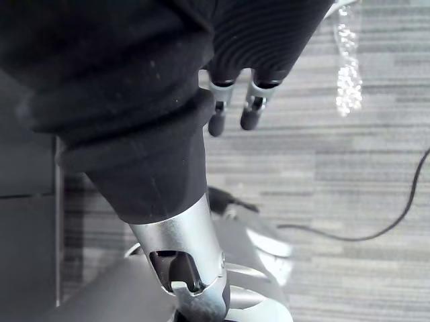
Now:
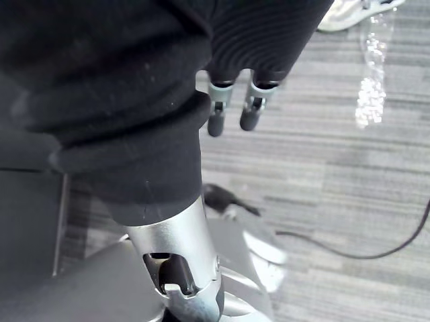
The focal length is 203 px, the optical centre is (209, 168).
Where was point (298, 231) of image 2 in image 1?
[297, 221]
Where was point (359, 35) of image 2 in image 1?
[331, 27]
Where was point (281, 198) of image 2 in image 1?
[277, 192]
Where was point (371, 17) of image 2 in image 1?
[340, 10]
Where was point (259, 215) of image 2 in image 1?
[258, 211]
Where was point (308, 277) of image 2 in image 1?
[312, 265]
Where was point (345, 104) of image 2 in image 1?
[326, 95]
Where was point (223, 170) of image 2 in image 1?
[217, 171]
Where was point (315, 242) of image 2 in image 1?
[315, 231]
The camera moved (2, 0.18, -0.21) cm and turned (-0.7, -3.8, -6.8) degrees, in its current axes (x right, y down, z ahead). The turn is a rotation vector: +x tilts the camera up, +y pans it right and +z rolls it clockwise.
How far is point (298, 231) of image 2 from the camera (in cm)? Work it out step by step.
Same point in image 1: (297, 221)
Lens distortion: small
Without the rotation = (297, 221) rotated by (0.7, 3.8, 6.8) degrees = (306, 231)
Disparity in x = 306 - 298 = 8 px, too small to triangulate
Estimated depth ~ 53.3 cm
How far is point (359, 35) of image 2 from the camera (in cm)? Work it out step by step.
Same point in image 1: (331, 27)
Lens distortion: small
Without the rotation = (331, 27) rotated by (0.7, 3.8, 6.8) degrees = (368, 34)
Disparity in x = 368 - 359 = 9 px, too small to triangulate
Estimated depth ~ 51.2 cm
